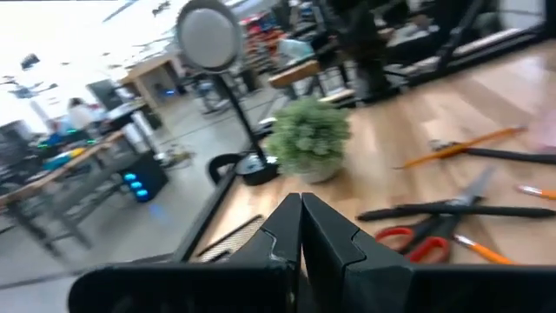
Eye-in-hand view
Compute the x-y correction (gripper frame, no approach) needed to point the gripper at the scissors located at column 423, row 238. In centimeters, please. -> The gripper should go 14.4 cm right and 12.8 cm down.
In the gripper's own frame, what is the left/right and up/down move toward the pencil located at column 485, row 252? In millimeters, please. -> Aligning the claw with the pencil located at column 485, row 252 in the end effector's frame takes 179 mm right and 113 mm down.
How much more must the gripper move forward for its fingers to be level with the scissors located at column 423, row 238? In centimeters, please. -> Roughly 15.8 cm ahead of the tips.
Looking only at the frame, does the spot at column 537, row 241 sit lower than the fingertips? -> Yes.
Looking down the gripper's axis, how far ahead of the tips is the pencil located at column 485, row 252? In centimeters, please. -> It's 11.6 cm.
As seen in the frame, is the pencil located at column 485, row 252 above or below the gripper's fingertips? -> In the frame, the pencil located at column 485, row 252 is below the gripper's fingertips.
